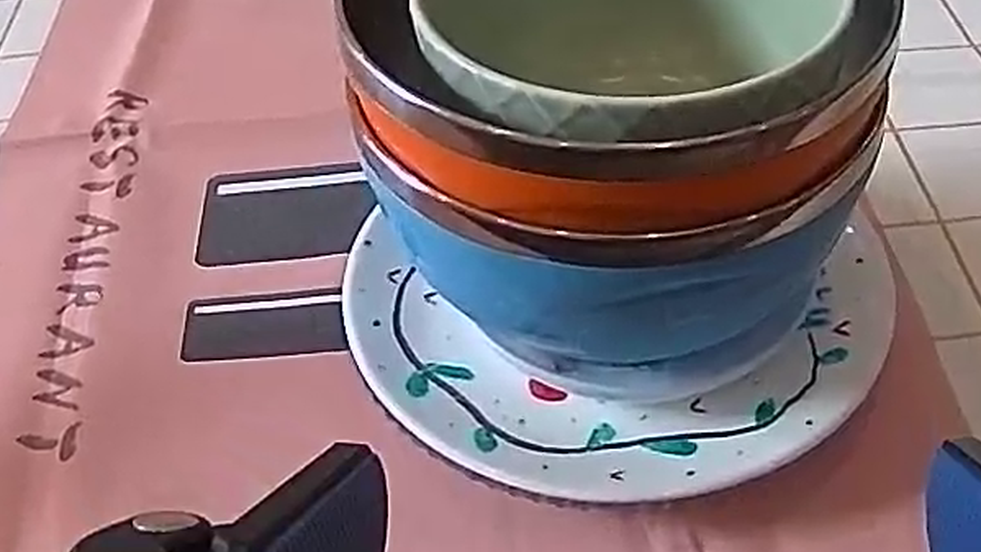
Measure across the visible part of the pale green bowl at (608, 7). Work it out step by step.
Physical span ≈ 9.7 cm
Opposite edges: (410, 6), (854, 6)
Apparent span = 854 − 410 = 444 px
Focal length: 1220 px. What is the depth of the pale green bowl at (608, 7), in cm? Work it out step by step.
Distance = focal length × physical span / apparent span = 1220 × 9.7 / 444 = 26.7 cm
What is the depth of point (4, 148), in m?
0.391
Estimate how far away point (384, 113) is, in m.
0.240
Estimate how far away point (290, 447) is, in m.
0.299
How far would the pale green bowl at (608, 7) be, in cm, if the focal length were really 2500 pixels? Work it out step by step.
Distance = focal length × physical span / apparent span = 2500 × 9.7 / 444 = 54.6 cm
